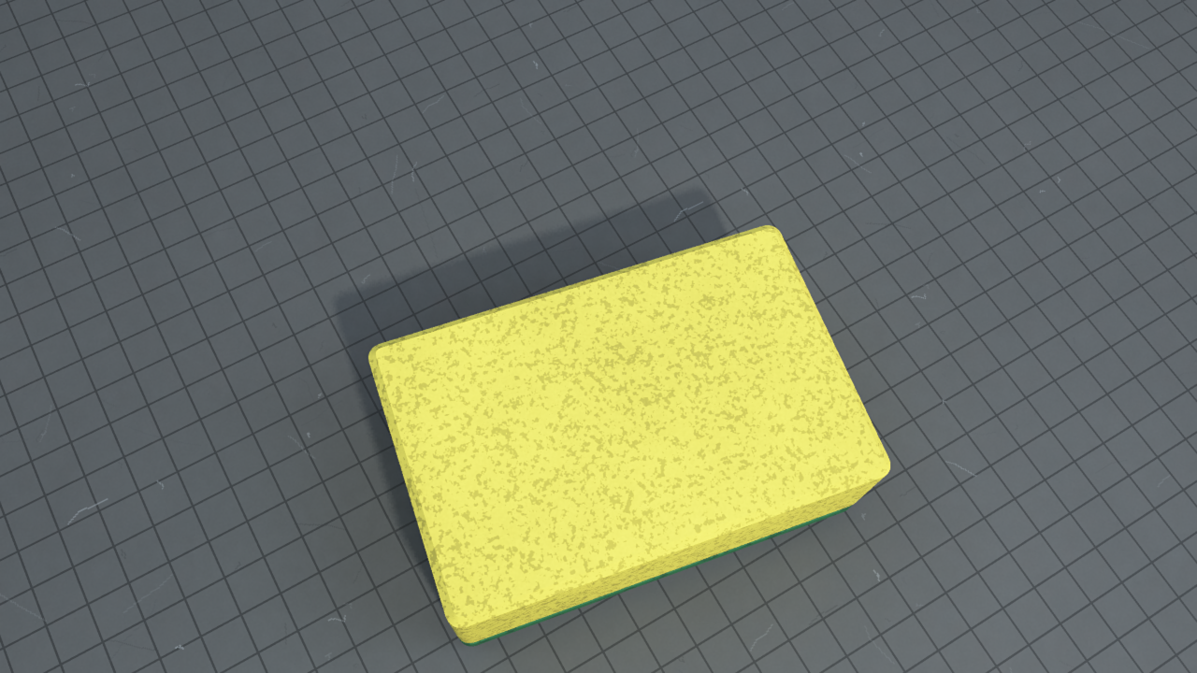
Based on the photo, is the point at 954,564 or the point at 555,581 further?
the point at 954,564

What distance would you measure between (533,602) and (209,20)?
214 mm

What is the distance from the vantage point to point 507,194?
1.013 feet

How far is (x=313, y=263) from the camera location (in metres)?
0.297

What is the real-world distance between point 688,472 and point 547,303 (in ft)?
0.175

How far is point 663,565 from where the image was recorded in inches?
9.76

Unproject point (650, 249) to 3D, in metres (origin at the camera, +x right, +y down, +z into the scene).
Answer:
(0.015, -0.025, 0.304)

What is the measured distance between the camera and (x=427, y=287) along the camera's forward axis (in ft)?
0.971

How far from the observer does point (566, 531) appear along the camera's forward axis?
233 millimetres

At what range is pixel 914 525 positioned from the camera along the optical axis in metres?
0.276

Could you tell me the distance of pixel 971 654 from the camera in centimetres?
26.3

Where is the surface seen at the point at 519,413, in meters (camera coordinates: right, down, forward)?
(-0.018, 0.018, 0.243)

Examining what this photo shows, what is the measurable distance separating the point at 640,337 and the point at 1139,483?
0.144 m

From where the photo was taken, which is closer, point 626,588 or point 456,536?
point 456,536

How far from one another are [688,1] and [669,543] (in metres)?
0.188

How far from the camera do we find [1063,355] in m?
0.296

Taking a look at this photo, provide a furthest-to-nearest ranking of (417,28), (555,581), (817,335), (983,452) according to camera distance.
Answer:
1. (417,28)
2. (983,452)
3. (817,335)
4. (555,581)
